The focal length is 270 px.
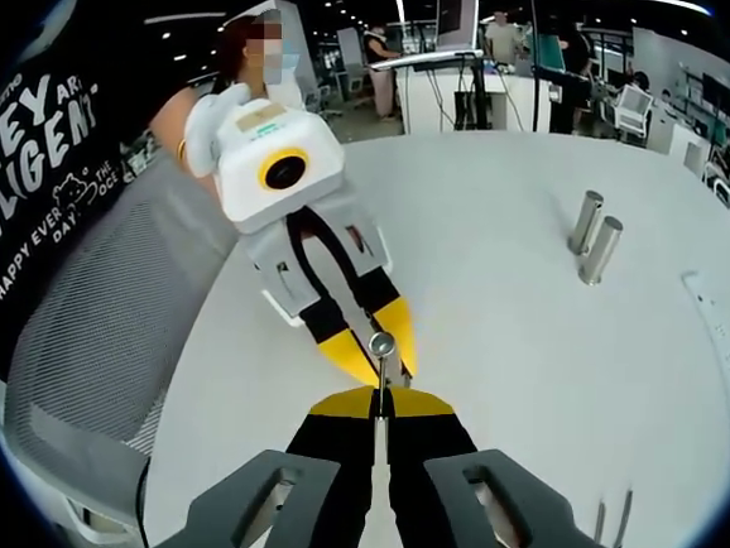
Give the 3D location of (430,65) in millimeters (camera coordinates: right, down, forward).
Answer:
(165, -533, 516)

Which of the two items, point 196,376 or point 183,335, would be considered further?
point 183,335

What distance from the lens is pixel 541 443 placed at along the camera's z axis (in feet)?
0.380

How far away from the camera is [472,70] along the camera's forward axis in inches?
22.84

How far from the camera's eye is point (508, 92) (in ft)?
4.553

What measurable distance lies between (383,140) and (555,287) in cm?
43.5

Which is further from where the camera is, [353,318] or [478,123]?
[478,123]

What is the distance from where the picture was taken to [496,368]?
0.162 metres

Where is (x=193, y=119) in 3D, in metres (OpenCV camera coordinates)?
(-0.095, -0.085, 0.107)

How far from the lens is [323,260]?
27.6cm

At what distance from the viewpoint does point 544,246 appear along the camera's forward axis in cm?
22.6

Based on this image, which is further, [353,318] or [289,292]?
[353,318]

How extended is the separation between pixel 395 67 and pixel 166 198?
20.32 inches

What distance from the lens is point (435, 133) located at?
48.7 cm

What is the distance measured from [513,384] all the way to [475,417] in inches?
1.38

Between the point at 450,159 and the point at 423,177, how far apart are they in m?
0.077

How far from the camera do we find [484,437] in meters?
0.132
